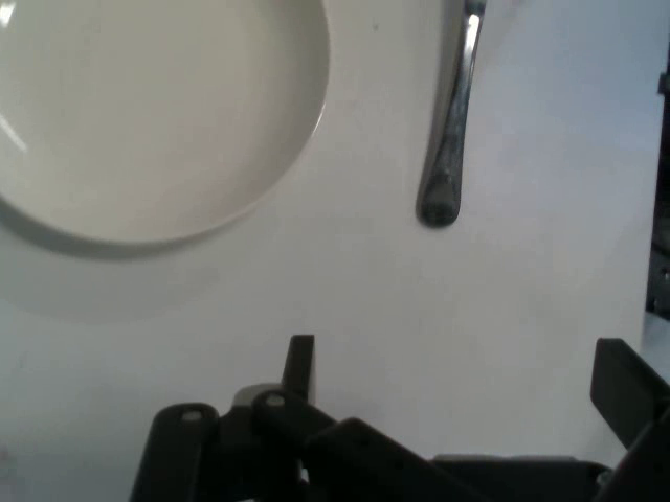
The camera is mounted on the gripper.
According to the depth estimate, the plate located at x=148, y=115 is 12.5 inches from the camera.
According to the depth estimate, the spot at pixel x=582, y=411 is 13.5 inches from the camera.
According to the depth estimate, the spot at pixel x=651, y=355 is 14.0 inches from the camera.
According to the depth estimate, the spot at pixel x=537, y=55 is 14.2 inches from the camera.
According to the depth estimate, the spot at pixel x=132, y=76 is 12.5 inches from the camera.
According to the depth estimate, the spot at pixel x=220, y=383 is 12.4 inches from the camera.
